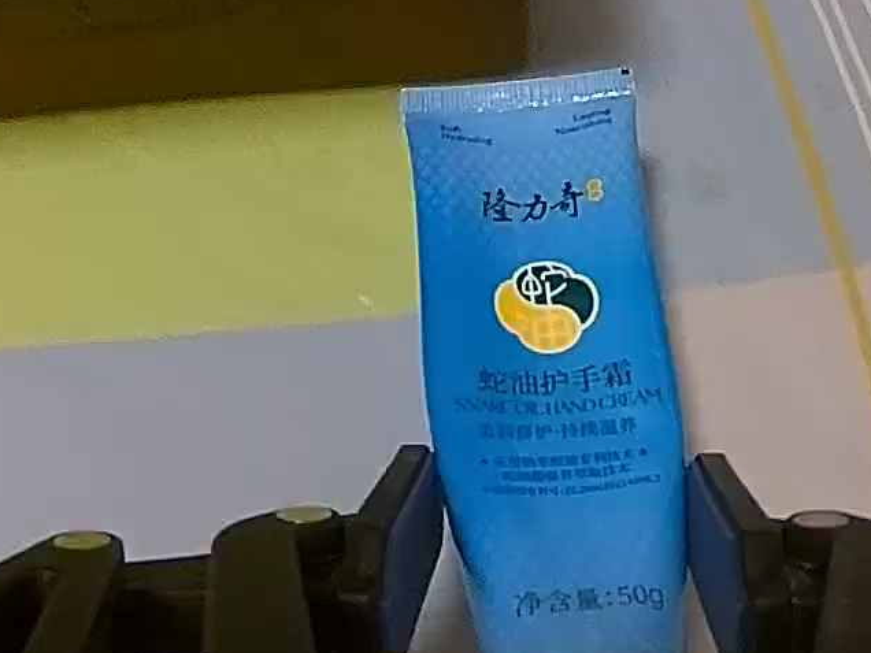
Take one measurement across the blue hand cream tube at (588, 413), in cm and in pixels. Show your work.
Physical size ≈ 3.8 cm
Opposite edges: (430, 429), (676, 405)
Size in pixels = √((676 - 430)² + (429 - 405)²) = 247 px
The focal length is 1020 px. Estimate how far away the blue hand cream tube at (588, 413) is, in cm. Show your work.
Depth = focal length × physical size / size in pixels = 1020 × 3.8 / 247 = 15.7 cm
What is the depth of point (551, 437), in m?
0.152
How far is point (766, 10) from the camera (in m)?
0.254
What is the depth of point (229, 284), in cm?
21.3
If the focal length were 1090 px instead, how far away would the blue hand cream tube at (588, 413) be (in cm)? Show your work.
Depth = focal length × physical size / size in pixels = 1090 × 3.8 / 247 = 16.8 cm
